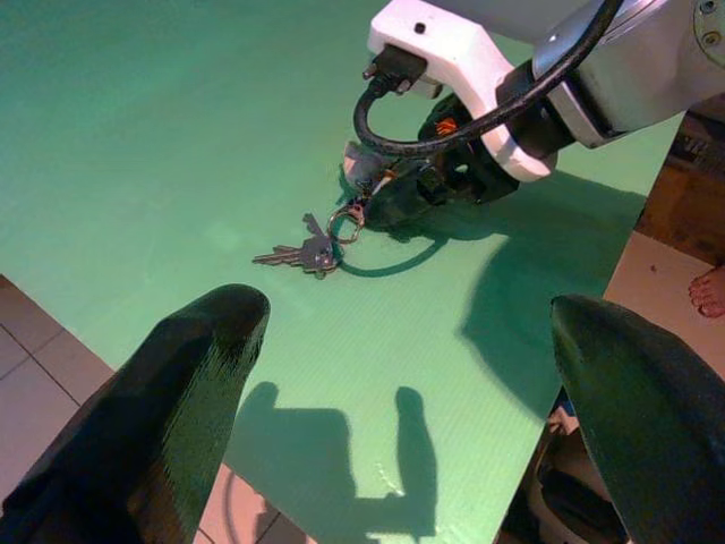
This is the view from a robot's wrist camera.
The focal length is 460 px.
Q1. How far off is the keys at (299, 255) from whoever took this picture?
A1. roughly 26.0 cm

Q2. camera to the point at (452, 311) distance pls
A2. roughly 24.7 cm

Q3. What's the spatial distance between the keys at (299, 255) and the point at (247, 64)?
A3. roughly 21.2 cm

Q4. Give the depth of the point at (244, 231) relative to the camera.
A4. roughly 27.2 cm

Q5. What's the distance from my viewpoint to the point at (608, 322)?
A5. roughly 8.1 cm

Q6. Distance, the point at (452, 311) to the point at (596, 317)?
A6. roughly 16.3 cm

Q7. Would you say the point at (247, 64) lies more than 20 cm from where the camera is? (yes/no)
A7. yes

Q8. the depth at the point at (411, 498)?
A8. roughly 19.4 cm

